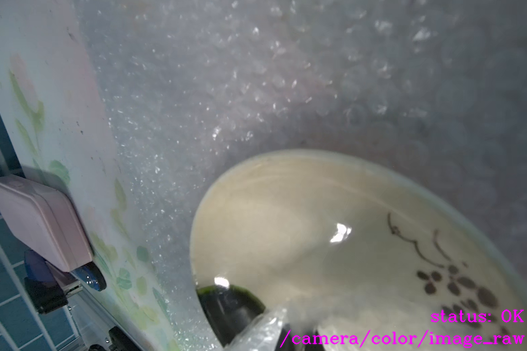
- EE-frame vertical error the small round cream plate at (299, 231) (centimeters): 4 up
